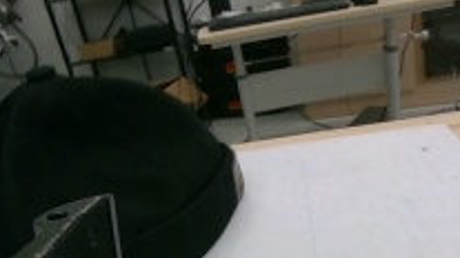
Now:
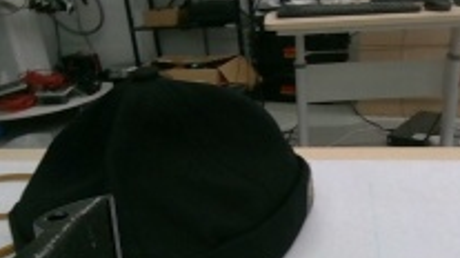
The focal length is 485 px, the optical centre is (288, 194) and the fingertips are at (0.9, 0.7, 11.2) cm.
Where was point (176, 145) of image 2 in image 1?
[84, 143]
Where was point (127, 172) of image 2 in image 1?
[30, 176]
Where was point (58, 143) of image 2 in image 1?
out of view
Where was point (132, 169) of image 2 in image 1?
[35, 173]
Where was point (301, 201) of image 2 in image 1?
[227, 185]
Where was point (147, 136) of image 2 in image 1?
[50, 137]
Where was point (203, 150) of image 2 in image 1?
[114, 145]
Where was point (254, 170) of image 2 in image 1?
[171, 158]
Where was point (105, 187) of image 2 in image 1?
[7, 194]
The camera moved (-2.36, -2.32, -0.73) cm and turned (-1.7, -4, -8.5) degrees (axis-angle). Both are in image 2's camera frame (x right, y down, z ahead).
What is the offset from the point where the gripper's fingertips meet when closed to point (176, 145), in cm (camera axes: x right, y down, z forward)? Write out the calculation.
Same point in image 1: (84, 143)
Lens distortion: small
Corrected for the turn = (84, 143) rotated by (1.7, 4, 8.5) degrees = (132, 103)
Parallax in x = 132 - 176 = -44 px
Pixels from centre = 132 - 288 = -156 px
Depth = (focal length * move right - pixels from centre * move ahead) / parallax = (485 * (-2.36) - (-156) * (-0.73)) / (-44) = (-1144.6 - 113.88) / (-44) = -1258.48 / (-44) = 28.6 cm
Right of the camera = (x - centre x) * depth / focal length = (176 - 288) * 28.6 / 485 = -6.6 cm
Down from the camera = (y - centre y) * depth / focal length = (145 - 194) * 28.6 / 485 = -2.9 cm
Offset = (right, down, depth) - fingertips = (-6.6, -2.9, 28.6) - (0.9, 0.7, 11.2) = (-7.5, -3.6, 17.4) cm
Is that point where the fingertips would close? no
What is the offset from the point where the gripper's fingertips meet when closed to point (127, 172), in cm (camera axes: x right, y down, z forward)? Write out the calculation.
Same point in image 1: (30, 176)
Lens distortion: small
Corrected for the turn = (30, 176) rotated by (1.7, 4, 8.5) degrees = (78, 128)
Parallax in x = 78 - 127 = -49 px
Pixels from centre = 78 - 288 = -210 px
Depth = (focal length * move right - pixels from centre * move ahead) / parallax = (485 * (-2.36) - (-210) * (-0.73)) / (-49) = (-1144.6 - 153.3) / (-49) = -1297.9 / (-49) = 26.5 cm
Right of the camera = (x - centre x) * depth / focal length = (127 - 288) * 26.5 / 485 = -8.8 cm
Down from the camera = (y - centre y) * depth / focal length = (172 - 194) * 26.5 / 485 = -1.2 cm
Offset = (right, down, depth) - fingertips = (-8.8, -1.2, 26.5) - (0.9, 0.7, 11.2) = (-9.7, -1.9, 15.3) cm
Is that point where the fingertips would close? no
